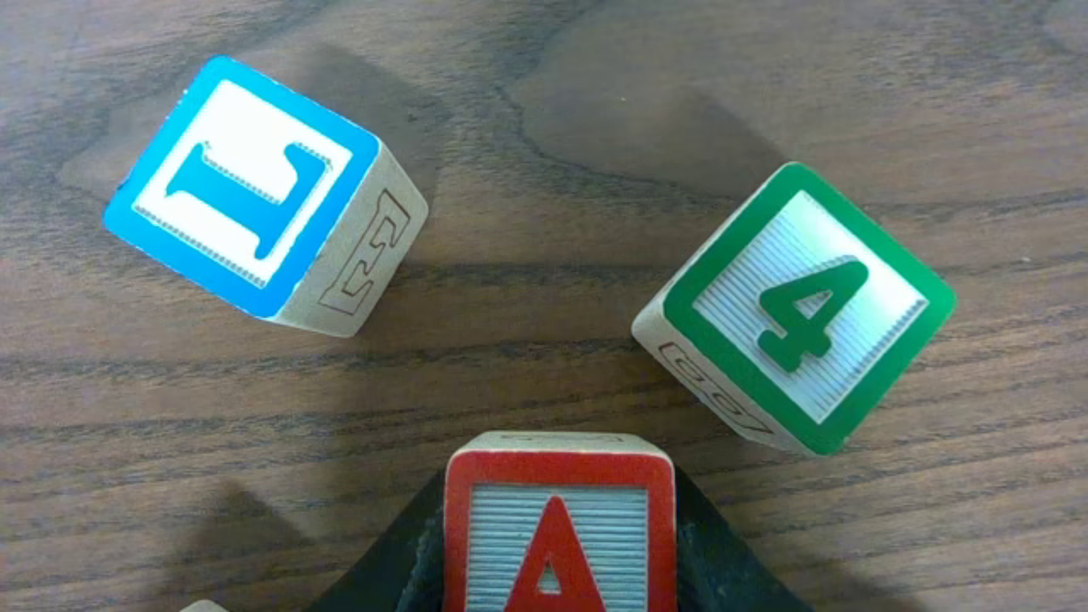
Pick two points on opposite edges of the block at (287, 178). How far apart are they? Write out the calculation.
Real span ≈ 3.0 cm
Opposite edges: (218, 294), (328, 111)
Apparent span = √((328 − 218)² + (294 − 111)²) = 214 px
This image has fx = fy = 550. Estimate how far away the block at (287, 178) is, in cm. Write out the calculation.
Depth = focal length × real span ÷ apparent span = 550 × 3.0 ÷ 214 = 7.7 cm
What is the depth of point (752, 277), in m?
0.074
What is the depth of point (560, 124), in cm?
11.0
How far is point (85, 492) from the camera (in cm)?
10.1
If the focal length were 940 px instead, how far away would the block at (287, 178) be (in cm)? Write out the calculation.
Depth = focal length × real span ÷ apparent span = 940 × 3.0 ÷ 214 = 13.2 cm
